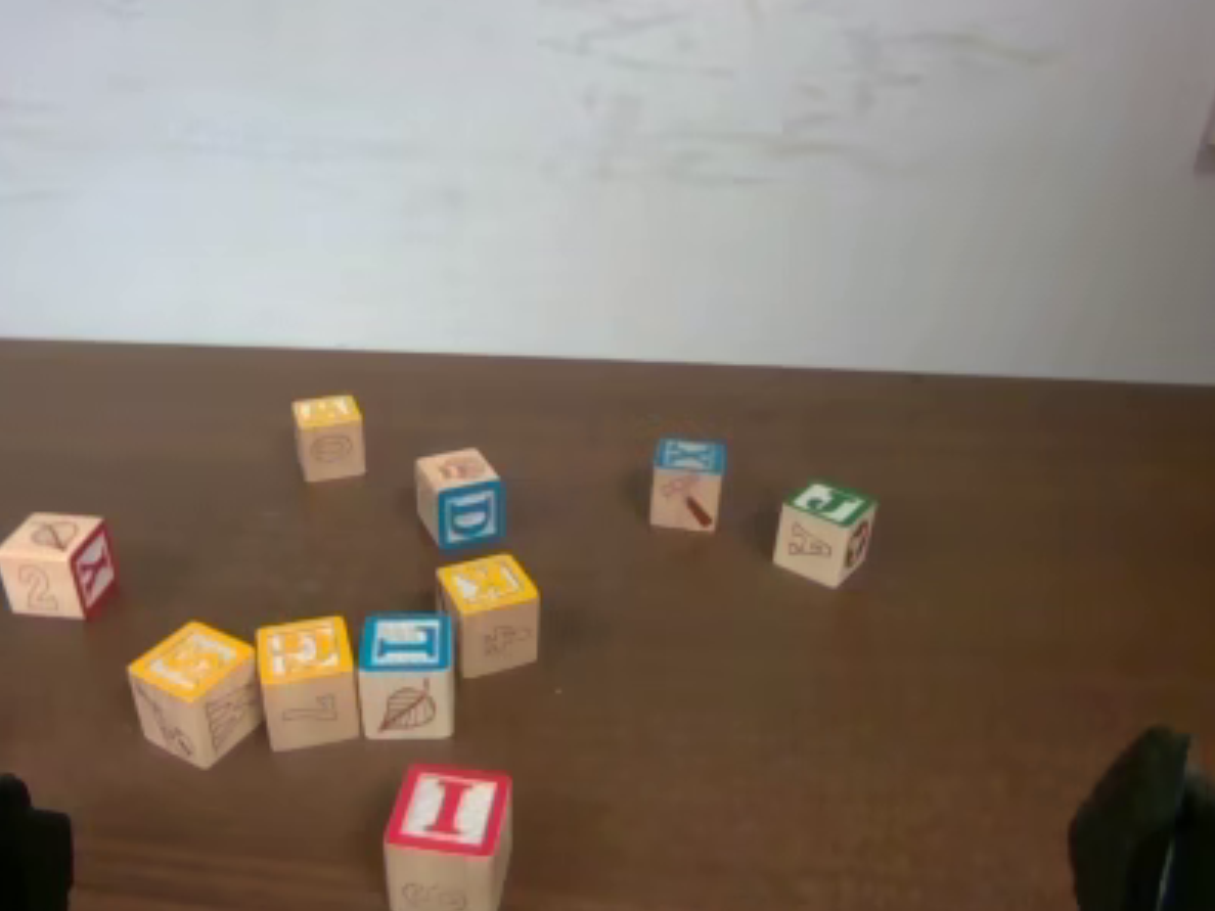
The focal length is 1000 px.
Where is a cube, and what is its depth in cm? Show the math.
Position in the image: (191, 679)
Opposite edges: (149, 734), (250, 649)
Span in the image = √((250 − 149)² + (734 − 649)²) = 132 px
Physical span ≈ 4.4 cm
Depth = focal length × physical span ÷ span in the image = 1000 × 4.4 ÷ 132 = 33.3 cm
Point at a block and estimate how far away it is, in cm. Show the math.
Position in the image: (452, 808)
Opposite edges: (388, 835), (506, 853)
Span in the image = √((506 − 388)² + (853 − 835)²) = 119 px
Physical span ≈ 3.2 cm
Depth = focal length × physical span ÷ span in the image = 1000 × 3.2 ÷ 119 = 26.9 cm
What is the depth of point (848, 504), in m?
0.414
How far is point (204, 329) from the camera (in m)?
0.637
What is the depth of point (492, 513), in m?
0.441
